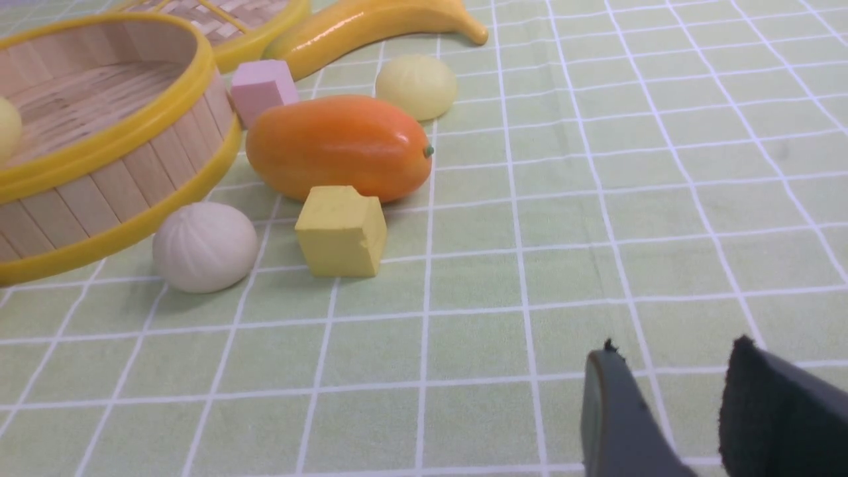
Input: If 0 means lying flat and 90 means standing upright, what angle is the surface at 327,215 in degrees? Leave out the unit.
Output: 0
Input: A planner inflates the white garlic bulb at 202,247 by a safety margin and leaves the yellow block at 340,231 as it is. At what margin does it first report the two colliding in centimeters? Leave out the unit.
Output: 3.2
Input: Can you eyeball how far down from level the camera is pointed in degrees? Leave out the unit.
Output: 42
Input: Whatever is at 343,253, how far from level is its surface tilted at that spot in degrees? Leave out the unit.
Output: 87
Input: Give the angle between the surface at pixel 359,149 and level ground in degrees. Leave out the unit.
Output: 46
